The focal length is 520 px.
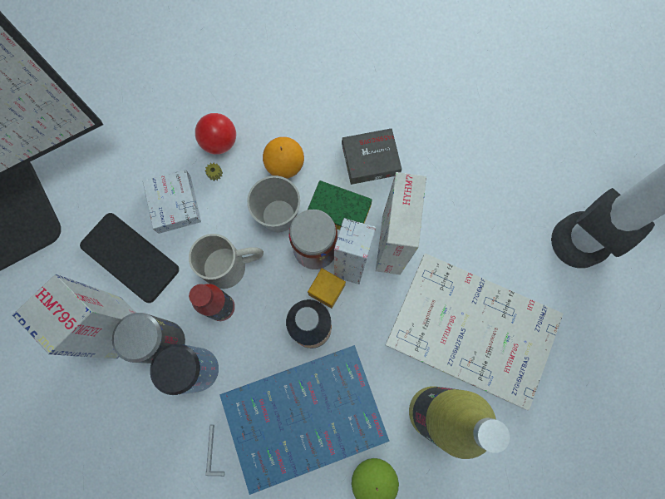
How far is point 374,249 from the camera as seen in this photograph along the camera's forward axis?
84.0 centimetres

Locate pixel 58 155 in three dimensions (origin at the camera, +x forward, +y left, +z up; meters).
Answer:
(0.879, 0.465, 0.160)

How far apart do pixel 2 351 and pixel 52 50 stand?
0.529 metres

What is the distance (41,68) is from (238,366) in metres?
0.481

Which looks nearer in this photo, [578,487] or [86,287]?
[86,287]

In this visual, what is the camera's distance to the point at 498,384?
0.776 m

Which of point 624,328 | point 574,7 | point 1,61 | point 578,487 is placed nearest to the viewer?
point 1,61

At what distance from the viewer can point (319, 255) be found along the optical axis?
2.441 feet

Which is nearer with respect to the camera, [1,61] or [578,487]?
[1,61]

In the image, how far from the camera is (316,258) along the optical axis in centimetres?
74.6

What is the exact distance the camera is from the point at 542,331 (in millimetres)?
794

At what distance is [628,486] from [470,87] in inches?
26.59

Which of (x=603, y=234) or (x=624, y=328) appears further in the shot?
(x=624, y=328)

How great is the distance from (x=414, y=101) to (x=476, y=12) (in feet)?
0.705

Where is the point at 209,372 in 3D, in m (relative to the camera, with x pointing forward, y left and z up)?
(0.731, 0.174, -0.173)

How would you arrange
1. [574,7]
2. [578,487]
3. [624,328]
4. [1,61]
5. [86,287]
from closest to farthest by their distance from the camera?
[1,61], [86,287], [578,487], [624,328], [574,7]

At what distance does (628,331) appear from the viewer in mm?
808

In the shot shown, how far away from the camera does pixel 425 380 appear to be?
0.792m

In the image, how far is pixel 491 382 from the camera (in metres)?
0.777

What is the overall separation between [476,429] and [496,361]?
30.8cm

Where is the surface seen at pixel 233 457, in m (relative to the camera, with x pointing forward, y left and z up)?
(0.767, 0.146, -0.309)

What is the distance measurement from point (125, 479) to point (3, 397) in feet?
0.748

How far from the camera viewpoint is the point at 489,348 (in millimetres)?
788
